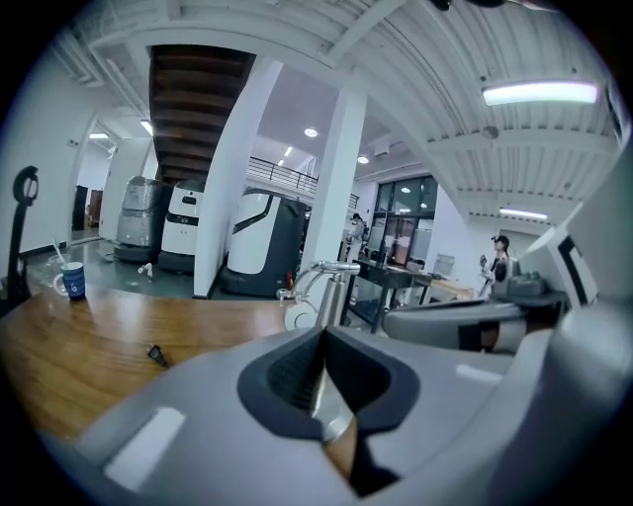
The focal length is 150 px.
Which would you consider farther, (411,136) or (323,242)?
(411,136)

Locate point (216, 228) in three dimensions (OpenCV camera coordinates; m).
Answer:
(-0.865, -0.198, 1.108)

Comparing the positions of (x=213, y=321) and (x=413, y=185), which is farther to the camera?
(x=413, y=185)

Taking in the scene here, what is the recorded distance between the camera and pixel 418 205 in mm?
4906

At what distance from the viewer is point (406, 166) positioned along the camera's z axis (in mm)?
4703

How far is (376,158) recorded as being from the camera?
16.698 feet

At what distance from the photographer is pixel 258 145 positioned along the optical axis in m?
4.44

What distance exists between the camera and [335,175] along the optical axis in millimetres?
1027

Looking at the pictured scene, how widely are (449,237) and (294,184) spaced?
220.94 inches

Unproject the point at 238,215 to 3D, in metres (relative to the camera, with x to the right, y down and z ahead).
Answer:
(-0.723, -0.329, 1.241)

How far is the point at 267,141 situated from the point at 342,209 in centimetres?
540.6

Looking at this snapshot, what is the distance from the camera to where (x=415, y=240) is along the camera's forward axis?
501.9 centimetres

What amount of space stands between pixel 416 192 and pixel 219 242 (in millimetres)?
6440

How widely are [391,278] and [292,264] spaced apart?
889 mm

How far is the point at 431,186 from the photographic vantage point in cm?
446.2

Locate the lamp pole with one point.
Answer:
(331, 296)

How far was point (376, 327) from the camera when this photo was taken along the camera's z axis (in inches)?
45.22
